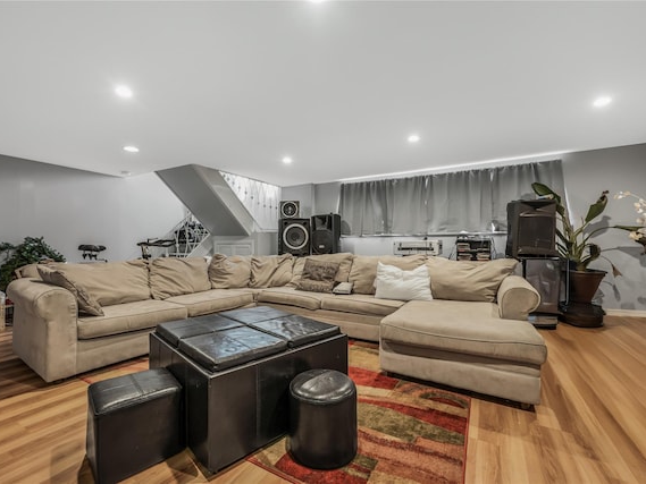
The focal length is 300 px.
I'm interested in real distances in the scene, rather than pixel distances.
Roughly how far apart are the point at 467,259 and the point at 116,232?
609cm

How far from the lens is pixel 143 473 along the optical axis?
4.09 feet

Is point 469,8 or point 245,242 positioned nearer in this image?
point 469,8

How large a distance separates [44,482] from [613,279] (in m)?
5.76

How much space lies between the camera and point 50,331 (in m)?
1.95

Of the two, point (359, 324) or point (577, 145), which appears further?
point (577, 145)

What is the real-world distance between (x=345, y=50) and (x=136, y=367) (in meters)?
2.72

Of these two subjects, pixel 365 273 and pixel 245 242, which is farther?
pixel 245 242

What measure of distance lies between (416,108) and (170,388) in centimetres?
279

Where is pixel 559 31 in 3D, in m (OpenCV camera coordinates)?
(1.34, -1.20, 1.75)

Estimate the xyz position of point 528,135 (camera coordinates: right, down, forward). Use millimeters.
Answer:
(2337, -1217, 3503)

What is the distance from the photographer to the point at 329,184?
6123mm

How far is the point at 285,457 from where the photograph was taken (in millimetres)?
1354

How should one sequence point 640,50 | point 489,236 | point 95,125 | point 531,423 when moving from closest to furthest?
point 531,423 → point 640,50 → point 95,125 → point 489,236

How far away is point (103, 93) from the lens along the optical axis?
230 centimetres

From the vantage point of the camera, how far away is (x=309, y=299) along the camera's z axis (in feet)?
10.2

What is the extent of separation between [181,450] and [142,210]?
5717 millimetres

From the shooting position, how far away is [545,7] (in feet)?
5.14

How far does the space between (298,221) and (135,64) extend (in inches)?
133

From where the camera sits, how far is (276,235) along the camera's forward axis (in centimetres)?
610

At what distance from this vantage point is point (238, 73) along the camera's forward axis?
6.88 ft

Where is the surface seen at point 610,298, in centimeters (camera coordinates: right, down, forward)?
(378, 75, 410)

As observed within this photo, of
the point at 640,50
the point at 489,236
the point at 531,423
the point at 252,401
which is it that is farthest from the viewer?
the point at 489,236
